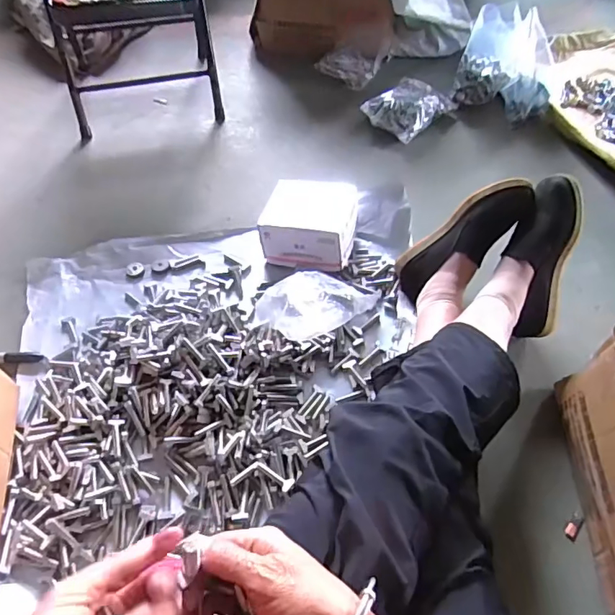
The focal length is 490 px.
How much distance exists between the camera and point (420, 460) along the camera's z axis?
0.44 metres

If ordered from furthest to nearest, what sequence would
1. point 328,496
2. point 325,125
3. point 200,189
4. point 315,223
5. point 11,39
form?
point 11,39
point 325,125
point 200,189
point 315,223
point 328,496

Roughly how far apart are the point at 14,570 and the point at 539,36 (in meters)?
1.41

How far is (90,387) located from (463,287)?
0.58 meters

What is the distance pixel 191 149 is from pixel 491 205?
0.67m

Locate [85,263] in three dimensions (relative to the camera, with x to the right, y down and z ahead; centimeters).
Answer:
(-40.5, -7.9, 90.1)

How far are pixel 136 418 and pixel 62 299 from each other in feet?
0.96

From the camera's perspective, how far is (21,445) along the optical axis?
69.3 centimetres

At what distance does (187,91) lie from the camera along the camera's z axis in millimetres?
1243

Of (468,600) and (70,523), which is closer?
(468,600)

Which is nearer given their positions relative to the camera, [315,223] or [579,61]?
[315,223]

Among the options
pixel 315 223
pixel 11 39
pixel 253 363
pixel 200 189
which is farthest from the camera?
pixel 11 39

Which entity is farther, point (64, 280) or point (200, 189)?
point (200, 189)

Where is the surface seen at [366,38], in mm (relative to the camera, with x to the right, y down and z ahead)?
(151, -691, 1272)

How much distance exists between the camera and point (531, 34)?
3.598 feet

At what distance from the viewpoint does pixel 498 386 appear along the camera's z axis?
575 mm

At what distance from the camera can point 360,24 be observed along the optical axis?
4.102 feet

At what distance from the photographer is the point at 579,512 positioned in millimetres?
655

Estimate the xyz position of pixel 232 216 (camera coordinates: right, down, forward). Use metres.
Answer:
(-0.149, -0.180, 0.978)

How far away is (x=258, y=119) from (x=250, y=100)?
0.08 meters

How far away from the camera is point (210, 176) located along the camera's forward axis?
3.453 feet

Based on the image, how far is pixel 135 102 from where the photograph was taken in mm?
1212

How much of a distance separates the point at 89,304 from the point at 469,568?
0.70 meters
